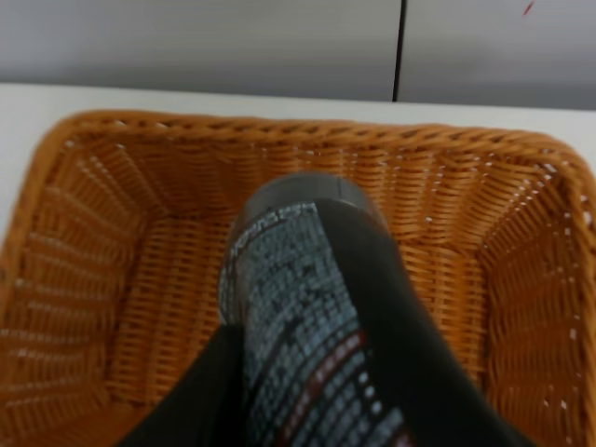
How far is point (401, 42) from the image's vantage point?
374 mm

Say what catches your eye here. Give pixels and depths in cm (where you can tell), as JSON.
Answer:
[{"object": "dark bottle", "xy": [307, 308]}, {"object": "basket", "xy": [122, 270], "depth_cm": 35.9}, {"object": "dark cylinder", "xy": [298, 280]}]

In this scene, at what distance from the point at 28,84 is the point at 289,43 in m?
0.229

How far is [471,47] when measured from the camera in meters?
0.374

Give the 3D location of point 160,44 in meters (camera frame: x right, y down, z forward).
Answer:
(-0.096, -0.129, 0.400)

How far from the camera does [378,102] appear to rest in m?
0.408

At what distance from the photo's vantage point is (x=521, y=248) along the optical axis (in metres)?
0.309

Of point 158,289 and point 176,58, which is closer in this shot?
point 158,289

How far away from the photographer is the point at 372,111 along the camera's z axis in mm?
405

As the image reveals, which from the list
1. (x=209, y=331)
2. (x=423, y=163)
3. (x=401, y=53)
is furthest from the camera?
(x=401, y=53)

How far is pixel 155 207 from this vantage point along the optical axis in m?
0.370

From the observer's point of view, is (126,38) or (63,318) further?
(126,38)

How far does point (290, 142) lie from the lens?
0.300m

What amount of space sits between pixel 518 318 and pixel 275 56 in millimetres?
237

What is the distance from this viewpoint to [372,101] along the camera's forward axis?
0.437 m

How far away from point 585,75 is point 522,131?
152mm

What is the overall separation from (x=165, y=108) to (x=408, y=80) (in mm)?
181

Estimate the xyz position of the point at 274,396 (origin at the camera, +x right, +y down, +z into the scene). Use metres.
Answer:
(-0.003, 0.022, 0.075)
